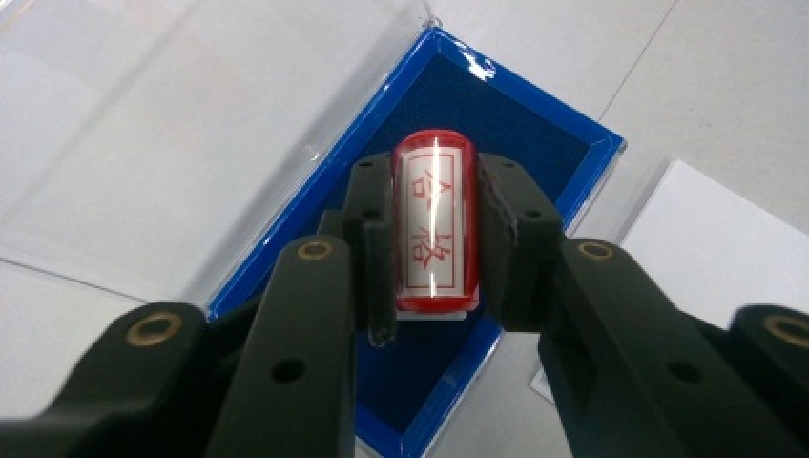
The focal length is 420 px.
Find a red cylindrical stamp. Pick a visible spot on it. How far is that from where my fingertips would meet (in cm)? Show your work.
Where the fingertips would meet: at (422, 211), depth: about 10.8 cm
Red cylindrical stamp: at (434, 157), depth: about 10.4 cm
Ahead = object depth - fingertip depth = 10.4 - 10.8 = -0.4 cm
Right of the fingertips: about 0.3 cm
Down from the fingertips: about -1.3 cm
Total distance = sqrt(ahead^2 + right^2 + down^2) = sqrt((-0.4)^2 + 0.3^2 + (-1.3)^2) = 1.4 cm
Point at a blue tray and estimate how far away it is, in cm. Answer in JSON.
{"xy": [447, 90], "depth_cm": 15.2}
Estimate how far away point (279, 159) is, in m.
0.163
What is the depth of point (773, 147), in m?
0.159
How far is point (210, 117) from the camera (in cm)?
16.7
